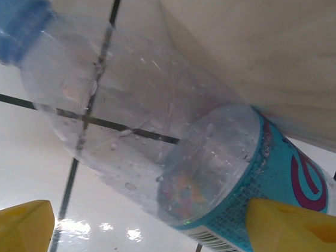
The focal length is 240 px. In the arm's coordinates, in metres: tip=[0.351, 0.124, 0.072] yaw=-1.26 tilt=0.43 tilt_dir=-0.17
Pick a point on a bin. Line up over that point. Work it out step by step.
Bin: at (252, 38)
Spot straight below the gripper: (148, 210)
Gap right in the picture ~ 0.032 m
Gap up in the picture ~ 0.062 m
Picture right, in the arm's axes = (cos(yaw), sin(yaw)) = (cos(-1.26), sin(-1.26)) = (0.306, -0.952)
Picture up, in the arm's axes = (-sin(yaw), cos(yaw)) = (0.952, 0.306)
Move = gap right * picture right + gap up * picture up = 0.032 * (0.306, -0.952) + 0.062 * (0.952, 0.306) = (0.069, -0.011) m
Target = tip + move = (0.351, 0.124) + (0.069, -0.011) = (0.420, 0.113) m
Distance to move = sqrt(0.069**2 + (-0.011)**2) = 0.070 m
Lined up already (within 0.02 m)? 0.070 >= 0.02, so no
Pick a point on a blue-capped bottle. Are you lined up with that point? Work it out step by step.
Blue-capped bottle: at (132, 128)
Spot straight below the gripper: (148, 210)
Gap right in the picture ~ 0.003 m
Gap up in the picture ~ 0.028 m
Picture right, in the arm's axes = (cos(yaw), sin(yaw)) = (cos(-1.26), sin(-1.26)) = (0.306, -0.952)
Picture up, in the arm's axes = (-sin(yaw), cos(yaw)) = (0.952, 0.306)
Move = gap right * picture right + gap up * picture up = 0.003 * (0.306, -0.952) + 0.028 * (0.952, 0.306) = (0.028, 0.006) m
Target = tip + move = (0.351, 0.124) + (0.028, 0.006) = (0.379, 0.130) m
Distance to move = sqrt(0.028**2 + 0.006**2) = 0.029 m
Lined up (within 0.02 m)? 0.029 >= 0.02, so no
